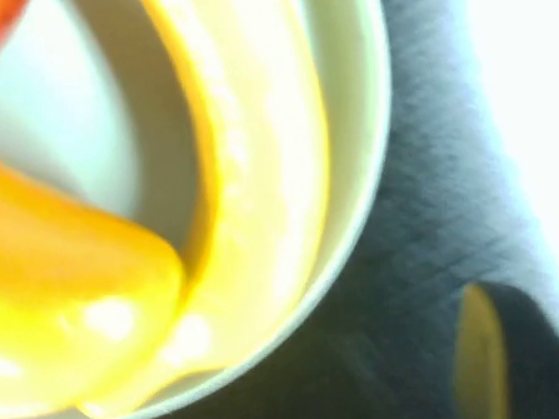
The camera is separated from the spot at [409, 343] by 228 millimeters.
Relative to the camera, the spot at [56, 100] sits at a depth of 194 millimeters.
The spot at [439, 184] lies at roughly 217 millimeters from the camera.
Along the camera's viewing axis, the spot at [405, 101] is 210 millimeters out.
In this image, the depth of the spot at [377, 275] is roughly 221 millimeters.
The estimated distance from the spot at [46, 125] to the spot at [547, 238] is 144 millimeters.
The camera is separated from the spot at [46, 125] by 196 millimeters.
